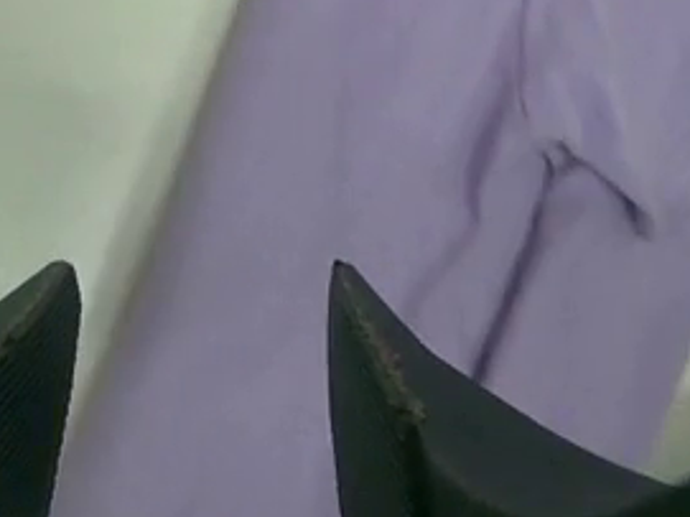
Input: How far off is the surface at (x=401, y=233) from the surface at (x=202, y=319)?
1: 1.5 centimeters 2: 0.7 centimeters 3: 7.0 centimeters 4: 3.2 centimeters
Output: 3
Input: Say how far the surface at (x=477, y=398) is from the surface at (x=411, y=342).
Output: 1.8 centimeters
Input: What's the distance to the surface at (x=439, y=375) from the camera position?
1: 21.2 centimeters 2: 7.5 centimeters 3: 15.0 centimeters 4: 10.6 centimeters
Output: 4
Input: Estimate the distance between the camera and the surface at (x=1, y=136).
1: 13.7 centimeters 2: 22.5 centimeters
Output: 2
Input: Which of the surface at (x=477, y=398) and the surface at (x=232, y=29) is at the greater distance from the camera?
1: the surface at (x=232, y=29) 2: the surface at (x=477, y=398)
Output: 1
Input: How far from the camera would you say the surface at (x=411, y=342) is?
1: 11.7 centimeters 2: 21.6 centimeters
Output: 1
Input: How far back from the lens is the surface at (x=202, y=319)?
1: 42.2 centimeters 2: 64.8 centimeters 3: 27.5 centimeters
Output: 3
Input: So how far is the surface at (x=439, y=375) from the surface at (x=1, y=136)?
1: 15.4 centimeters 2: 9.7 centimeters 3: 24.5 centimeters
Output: 1
